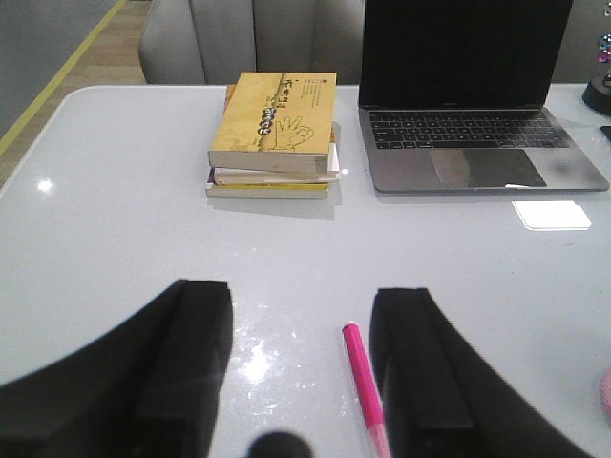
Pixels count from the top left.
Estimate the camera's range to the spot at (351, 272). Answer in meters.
approximately 0.504 meters

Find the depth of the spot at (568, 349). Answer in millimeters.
approximately 437 millimeters

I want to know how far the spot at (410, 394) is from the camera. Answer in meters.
approximately 0.077 meters

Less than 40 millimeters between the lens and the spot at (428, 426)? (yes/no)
no

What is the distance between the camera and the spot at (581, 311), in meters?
approximately 0.469 meters

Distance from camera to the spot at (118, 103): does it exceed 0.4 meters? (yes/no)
yes

